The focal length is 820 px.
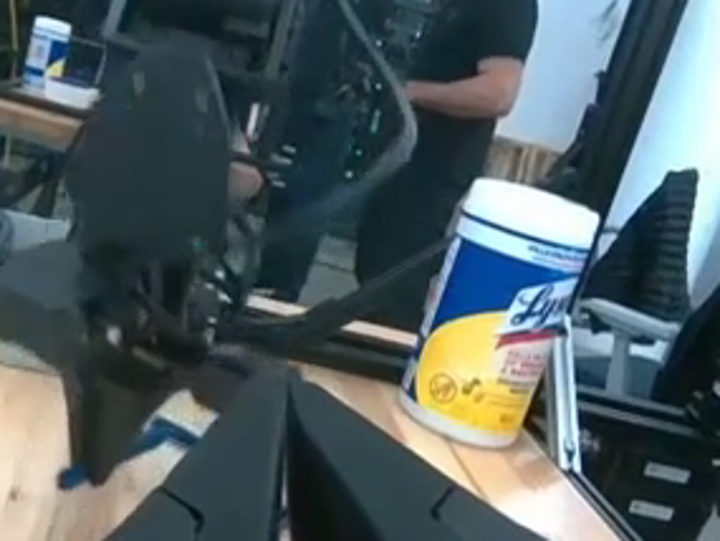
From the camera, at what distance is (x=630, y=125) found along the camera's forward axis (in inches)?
31.56

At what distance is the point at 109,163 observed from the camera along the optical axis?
11.97 inches

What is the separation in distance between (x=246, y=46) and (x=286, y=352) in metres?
0.46

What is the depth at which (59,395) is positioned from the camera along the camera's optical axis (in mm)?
556

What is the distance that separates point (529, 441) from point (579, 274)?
161 millimetres

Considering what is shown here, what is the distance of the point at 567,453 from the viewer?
744 mm

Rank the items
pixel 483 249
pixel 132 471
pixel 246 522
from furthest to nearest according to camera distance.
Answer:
pixel 483 249
pixel 132 471
pixel 246 522

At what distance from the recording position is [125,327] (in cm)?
34.0

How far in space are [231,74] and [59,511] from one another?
25.1cm

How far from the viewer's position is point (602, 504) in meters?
0.68

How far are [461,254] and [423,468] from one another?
643mm

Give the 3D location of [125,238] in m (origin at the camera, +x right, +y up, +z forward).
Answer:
(-0.095, 0.013, 0.318)

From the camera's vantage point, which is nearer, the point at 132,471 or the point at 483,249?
the point at 132,471

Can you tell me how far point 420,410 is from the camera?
73.8cm

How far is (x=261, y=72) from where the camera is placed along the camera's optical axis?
0.37m

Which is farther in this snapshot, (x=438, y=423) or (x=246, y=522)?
(x=438, y=423)

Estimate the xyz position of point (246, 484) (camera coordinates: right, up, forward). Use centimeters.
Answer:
(-1.0, -1.9, 7.3)

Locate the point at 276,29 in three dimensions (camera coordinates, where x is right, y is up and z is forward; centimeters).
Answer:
(-4.0, 11.2, 37.8)

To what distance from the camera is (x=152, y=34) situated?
369 millimetres

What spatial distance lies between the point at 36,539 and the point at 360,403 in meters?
0.38

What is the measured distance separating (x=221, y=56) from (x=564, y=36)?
441.9cm

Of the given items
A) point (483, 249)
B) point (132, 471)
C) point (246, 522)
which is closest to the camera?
point (246, 522)
